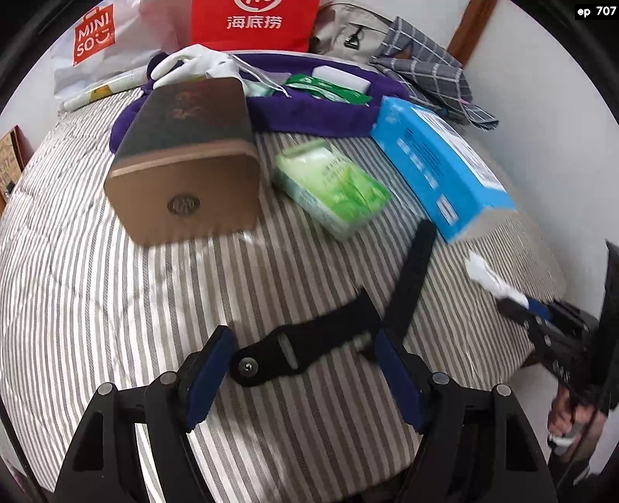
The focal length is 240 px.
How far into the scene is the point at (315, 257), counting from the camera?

It's about 153 mm away.

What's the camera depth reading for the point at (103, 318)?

103 mm or so.

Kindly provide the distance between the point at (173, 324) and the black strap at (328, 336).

About 88 mm apart.

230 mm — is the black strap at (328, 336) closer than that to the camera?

yes

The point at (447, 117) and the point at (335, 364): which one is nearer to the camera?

That's the point at (335, 364).

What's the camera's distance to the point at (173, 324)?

Depth: 115 mm.

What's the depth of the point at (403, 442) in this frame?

Looks like 109 mm.

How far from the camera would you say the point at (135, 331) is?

Its depth is about 107 mm.

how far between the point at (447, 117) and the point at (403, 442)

I'd say 578 mm.

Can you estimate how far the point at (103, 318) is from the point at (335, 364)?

Looks like 143 mm.

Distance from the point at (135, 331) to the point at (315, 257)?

That's roughly 121 mm.

